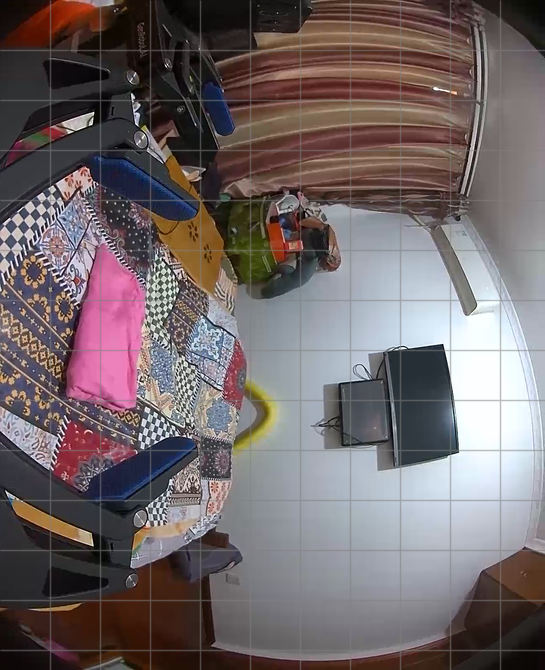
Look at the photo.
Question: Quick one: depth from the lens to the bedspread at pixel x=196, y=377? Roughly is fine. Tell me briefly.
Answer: Approximately 77 cm.

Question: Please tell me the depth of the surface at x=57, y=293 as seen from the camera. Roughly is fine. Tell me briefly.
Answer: Looks like 26 cm.

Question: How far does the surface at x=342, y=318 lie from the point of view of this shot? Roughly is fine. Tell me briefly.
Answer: About 177 cm.

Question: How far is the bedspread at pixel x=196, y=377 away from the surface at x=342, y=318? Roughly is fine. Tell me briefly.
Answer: Approximately 127 cm.

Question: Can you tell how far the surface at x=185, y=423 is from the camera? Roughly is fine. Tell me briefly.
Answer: Approximately 62 cm.

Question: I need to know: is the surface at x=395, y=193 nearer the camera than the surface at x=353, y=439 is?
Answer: No.

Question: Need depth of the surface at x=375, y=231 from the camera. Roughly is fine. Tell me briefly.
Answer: Looks like 203 cm.

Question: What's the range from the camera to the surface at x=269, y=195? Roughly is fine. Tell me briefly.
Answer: Somewhere near 185 cm.

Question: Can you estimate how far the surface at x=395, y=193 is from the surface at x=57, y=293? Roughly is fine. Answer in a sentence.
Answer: I get 236 cm.

